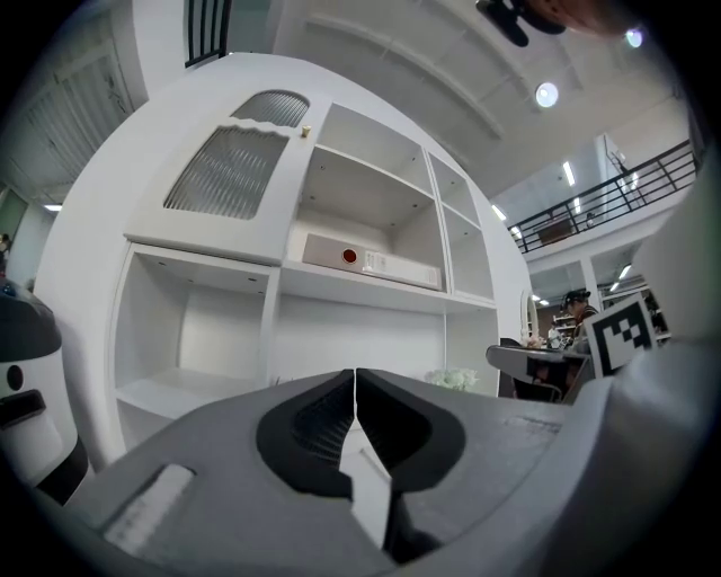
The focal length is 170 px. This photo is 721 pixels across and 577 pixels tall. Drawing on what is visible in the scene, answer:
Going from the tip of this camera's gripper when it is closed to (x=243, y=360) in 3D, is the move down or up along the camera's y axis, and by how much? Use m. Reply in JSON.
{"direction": "down", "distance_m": 0.148}

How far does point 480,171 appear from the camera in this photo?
3.095 meters

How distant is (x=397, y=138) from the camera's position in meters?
0.563

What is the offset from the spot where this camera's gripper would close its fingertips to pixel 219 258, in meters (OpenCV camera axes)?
(-0.228, -0.098, 0.111)

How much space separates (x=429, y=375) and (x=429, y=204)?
1.932ft

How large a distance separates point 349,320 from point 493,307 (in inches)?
21.07

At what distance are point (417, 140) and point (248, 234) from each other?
1.666m

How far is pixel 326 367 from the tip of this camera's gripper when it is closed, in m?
0.441

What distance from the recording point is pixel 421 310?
643 mm

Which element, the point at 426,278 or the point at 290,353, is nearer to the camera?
the point at 426,278

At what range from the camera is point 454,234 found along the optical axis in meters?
0.674

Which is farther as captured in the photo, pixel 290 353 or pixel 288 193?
pixel 290 353

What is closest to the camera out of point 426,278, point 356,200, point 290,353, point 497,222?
point 426,278

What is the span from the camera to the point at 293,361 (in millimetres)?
454

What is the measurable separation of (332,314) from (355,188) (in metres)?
0.405

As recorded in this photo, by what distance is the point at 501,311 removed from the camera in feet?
3.442

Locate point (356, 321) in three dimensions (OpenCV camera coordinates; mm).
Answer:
(-11, 116, 564)

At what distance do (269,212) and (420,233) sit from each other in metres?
0.472

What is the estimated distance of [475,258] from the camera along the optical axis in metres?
0.632

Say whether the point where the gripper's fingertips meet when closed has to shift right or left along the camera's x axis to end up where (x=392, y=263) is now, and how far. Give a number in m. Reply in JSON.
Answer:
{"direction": "right", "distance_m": 0.062}

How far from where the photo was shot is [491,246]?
48.70 inches

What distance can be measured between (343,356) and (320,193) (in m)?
0.535

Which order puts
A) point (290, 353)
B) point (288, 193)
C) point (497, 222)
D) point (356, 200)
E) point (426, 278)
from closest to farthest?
1. point (288, 193)
2. point (426, 278)
3. point (290, 353)
4. point (356, 200)
5. point (497, 222)

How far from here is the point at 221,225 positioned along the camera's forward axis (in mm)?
216

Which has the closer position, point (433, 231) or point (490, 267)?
point (433, 231)

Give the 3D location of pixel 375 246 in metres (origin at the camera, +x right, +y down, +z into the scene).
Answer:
(0.064, -0.164, 0.666)

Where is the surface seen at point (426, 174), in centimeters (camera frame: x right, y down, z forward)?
(25.3, -43.0, 55.1)
